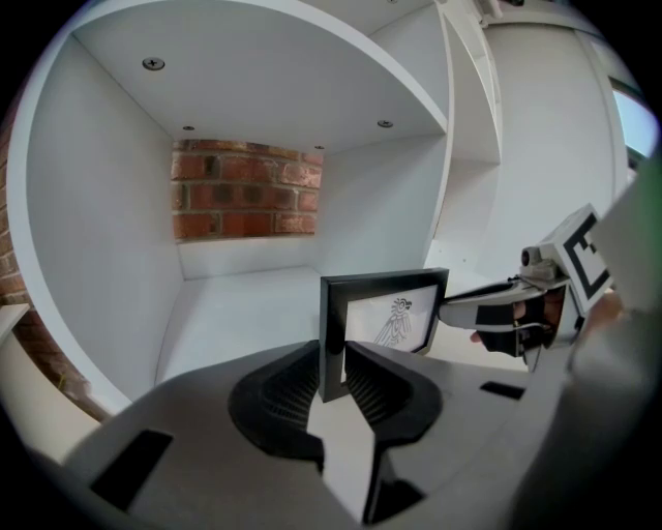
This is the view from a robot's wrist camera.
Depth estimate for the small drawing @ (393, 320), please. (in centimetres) 12.5 cm.
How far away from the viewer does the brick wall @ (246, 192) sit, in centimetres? 29.3 cm.
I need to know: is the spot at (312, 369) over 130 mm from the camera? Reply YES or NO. NO.
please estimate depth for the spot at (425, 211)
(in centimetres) 13.3 cm.
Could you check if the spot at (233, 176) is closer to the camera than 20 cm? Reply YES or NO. NO.
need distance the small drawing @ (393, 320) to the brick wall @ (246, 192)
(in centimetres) 35.5 cm.
